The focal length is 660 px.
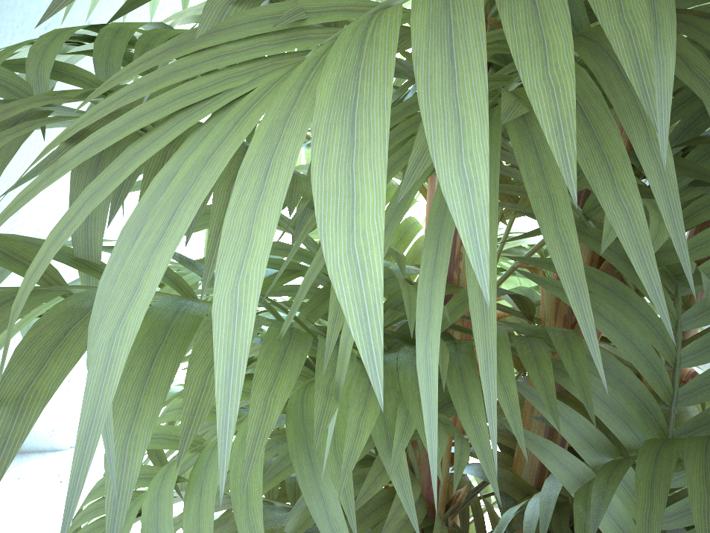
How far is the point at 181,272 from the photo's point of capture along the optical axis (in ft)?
1.24

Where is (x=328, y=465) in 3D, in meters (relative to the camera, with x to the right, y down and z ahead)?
(-0.01, 0.07, 0.23)

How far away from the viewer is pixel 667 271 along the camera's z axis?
331mm

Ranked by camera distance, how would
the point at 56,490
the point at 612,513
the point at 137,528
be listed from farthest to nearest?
the point at 56,490 > the point at 137,528 > the point at 612,513

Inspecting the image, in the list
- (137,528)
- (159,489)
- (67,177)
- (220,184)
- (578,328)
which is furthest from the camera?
(137,528)

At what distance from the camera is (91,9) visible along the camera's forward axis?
0.58 metres

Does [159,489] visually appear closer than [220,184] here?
No

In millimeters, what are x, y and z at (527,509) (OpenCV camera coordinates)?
(85, 119, 322)

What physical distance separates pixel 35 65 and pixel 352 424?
0.18m

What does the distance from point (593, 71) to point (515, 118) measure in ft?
0.10

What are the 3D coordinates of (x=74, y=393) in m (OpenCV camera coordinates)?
(-0.81, 0.37, 1.92)

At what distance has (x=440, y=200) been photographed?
0.21 m

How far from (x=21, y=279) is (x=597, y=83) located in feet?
4.84

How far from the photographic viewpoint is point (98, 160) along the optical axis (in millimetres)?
237

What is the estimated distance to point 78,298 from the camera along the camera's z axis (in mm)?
196

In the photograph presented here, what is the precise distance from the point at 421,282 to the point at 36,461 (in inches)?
84.6

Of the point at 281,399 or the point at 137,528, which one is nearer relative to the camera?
the point at 281,399

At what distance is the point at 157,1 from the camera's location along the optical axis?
60cm

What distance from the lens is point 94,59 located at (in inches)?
10.7

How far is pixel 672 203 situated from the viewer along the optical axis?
0.19m

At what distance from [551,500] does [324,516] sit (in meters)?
0.11

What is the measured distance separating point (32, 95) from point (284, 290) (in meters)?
0.16

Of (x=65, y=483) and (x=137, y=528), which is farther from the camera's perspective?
(x=65, y=483)
